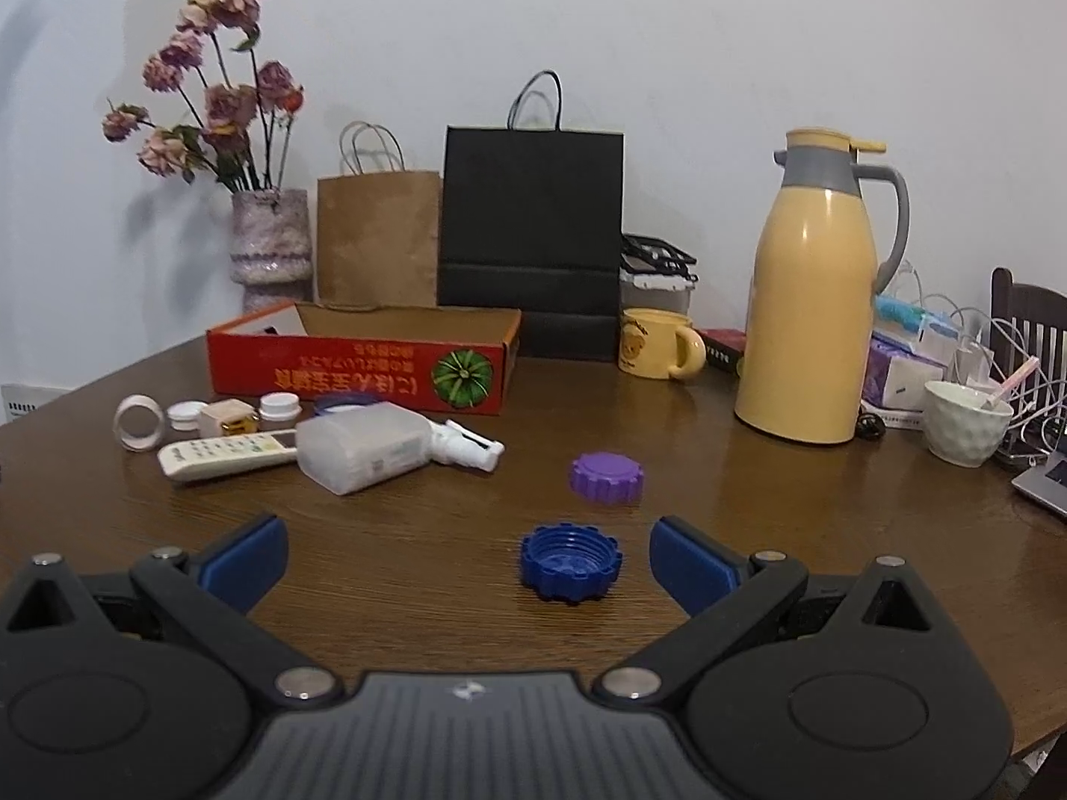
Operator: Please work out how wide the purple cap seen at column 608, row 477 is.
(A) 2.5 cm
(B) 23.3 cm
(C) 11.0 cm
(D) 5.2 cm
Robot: (D) 5.2 cm
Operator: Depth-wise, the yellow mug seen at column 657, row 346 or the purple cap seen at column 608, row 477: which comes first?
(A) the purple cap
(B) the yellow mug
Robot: (A) the purple cap
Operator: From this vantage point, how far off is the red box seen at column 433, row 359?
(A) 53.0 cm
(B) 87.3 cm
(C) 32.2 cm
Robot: (A) 53.0 cm
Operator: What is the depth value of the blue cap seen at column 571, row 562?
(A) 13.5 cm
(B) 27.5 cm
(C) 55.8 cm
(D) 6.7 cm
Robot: (B) 27.5 cm
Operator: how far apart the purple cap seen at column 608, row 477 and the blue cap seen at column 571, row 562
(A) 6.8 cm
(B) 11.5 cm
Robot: (B) 11.5 cm
